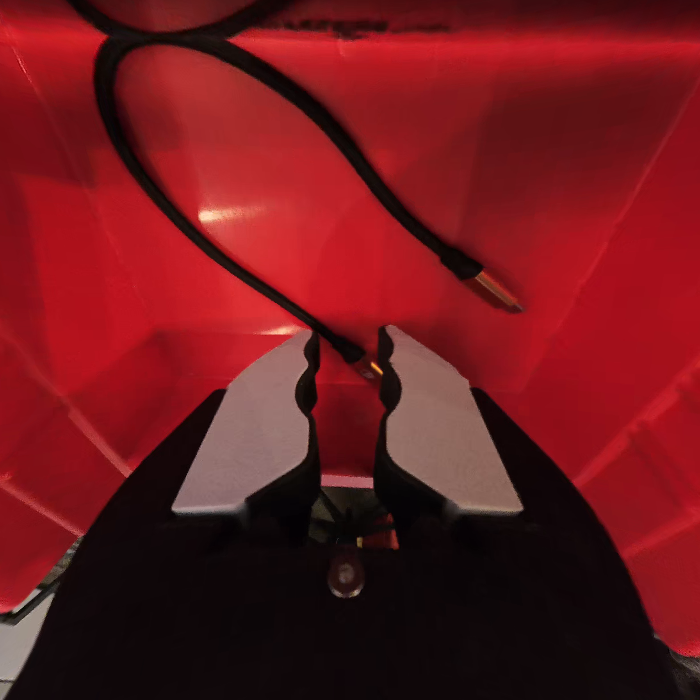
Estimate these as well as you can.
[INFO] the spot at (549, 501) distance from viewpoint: 0.063 meters.
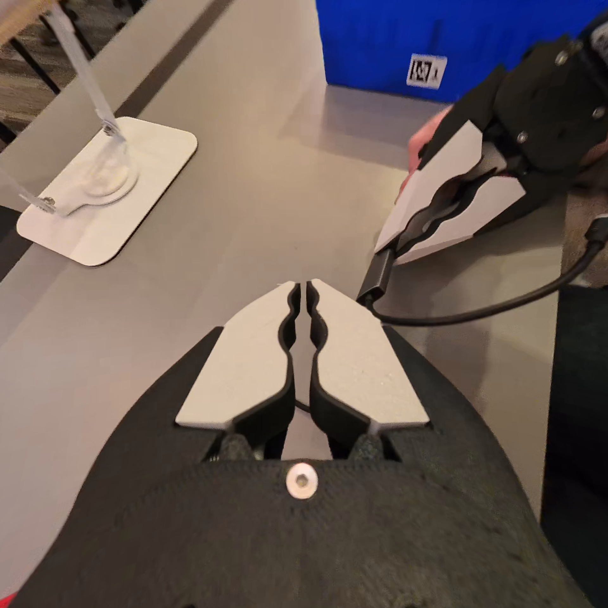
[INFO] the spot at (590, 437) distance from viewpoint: 0.242 meters.
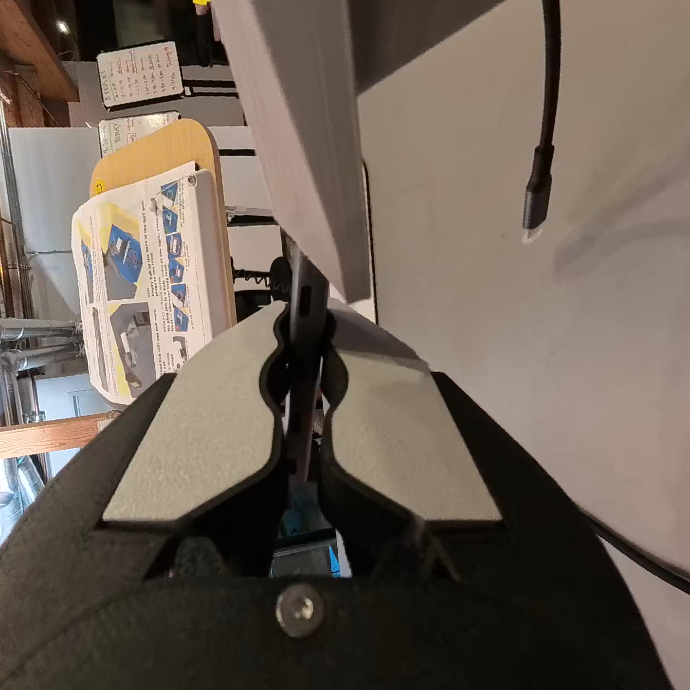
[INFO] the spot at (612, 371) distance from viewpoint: 0.182 meters.
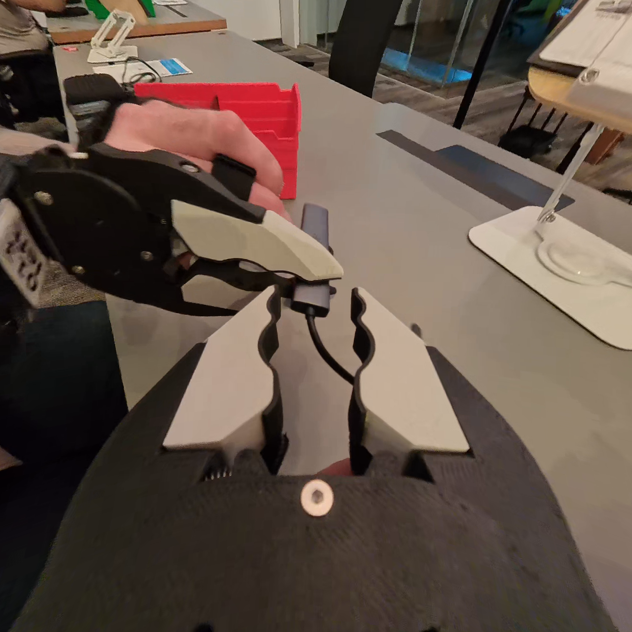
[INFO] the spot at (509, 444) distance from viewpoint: 0.063 meters.
